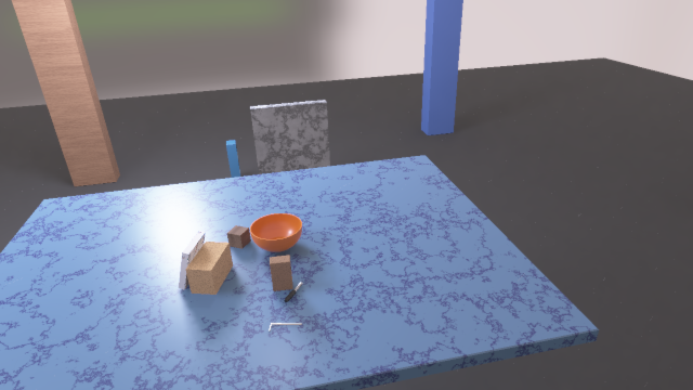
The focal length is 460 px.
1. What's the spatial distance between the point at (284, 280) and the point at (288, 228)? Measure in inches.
8.3 inches
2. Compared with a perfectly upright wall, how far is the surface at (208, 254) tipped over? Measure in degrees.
90°
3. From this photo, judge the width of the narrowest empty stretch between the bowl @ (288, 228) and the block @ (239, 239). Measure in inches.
0.7 inches
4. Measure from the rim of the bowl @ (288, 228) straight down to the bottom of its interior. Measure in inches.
2.0 inches
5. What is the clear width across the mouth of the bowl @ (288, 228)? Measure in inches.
4.6 inches
